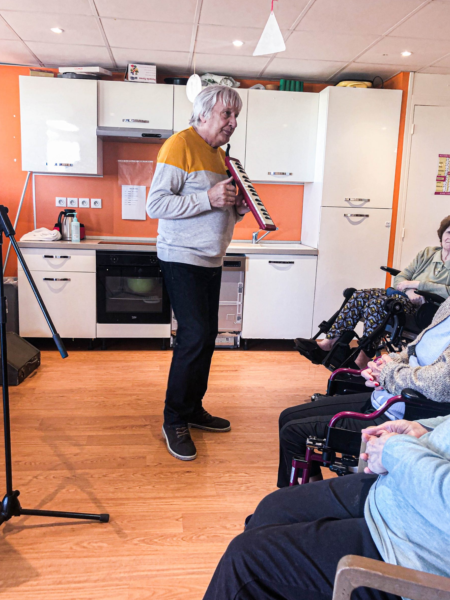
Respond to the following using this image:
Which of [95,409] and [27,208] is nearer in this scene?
[95,409]

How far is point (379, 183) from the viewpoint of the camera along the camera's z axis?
13.3ft

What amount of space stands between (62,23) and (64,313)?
2.01 metres

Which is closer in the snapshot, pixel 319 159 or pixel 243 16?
pixel 243 16

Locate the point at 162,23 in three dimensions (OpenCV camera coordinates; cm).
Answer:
(-39, -172, 307)

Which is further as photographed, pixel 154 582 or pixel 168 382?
pixel 168 382

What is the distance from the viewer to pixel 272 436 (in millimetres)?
2456

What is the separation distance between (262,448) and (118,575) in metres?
1.00

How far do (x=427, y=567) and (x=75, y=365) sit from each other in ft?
9.89

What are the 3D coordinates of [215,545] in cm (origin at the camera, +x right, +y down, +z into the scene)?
(-3, 82, 162)

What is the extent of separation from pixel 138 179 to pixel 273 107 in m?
1.30

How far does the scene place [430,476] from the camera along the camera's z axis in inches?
31.3

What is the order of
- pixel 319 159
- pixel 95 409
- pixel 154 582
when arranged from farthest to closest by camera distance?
pixel 319 159 → pixel 95 409 → pixel 154 582

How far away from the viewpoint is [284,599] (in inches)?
34.7

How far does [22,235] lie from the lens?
428 cm

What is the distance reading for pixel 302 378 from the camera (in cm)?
337

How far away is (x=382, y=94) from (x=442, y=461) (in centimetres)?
377

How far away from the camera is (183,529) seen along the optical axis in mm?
1697

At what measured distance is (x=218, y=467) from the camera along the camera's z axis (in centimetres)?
213

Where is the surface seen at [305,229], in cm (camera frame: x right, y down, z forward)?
(73, -63, 445)

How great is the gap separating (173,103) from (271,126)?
0.81m

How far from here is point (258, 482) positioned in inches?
79.4

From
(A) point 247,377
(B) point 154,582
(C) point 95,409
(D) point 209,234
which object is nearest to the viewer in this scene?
(B) point 154,582
